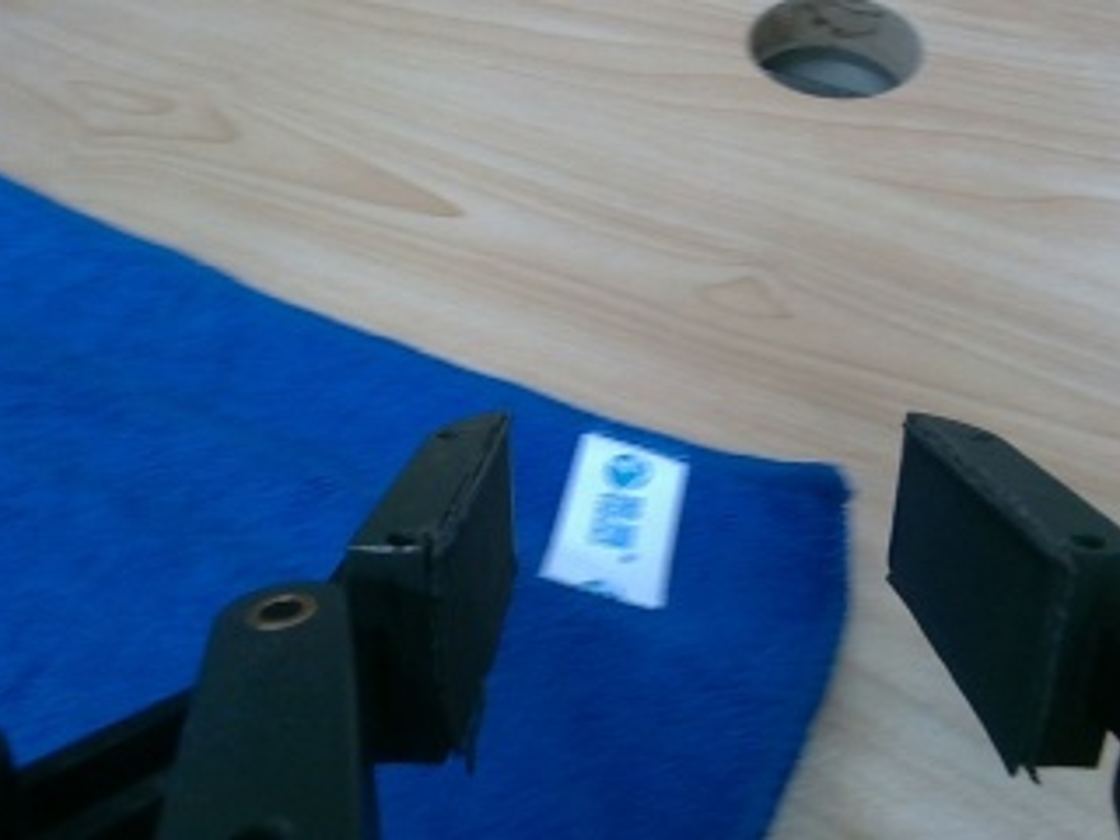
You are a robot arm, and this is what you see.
Tell me the distance from the viewpoint to the blue cloth. I need it in centimeters. Round it.
Answer: The camera sees the blue cloth at a depth of 16 centimeters.
Looking at this photo, what's the depth of the tag? I need it in centimeters. Round it.
Answer: Judging by eye, the tag is 14 centimeters from the camera.
Planning a pinch grasp: is the tag narrower than the 3.3 centimeters finger gap? Write 1 for yes and 0 for no.
Answer: 1
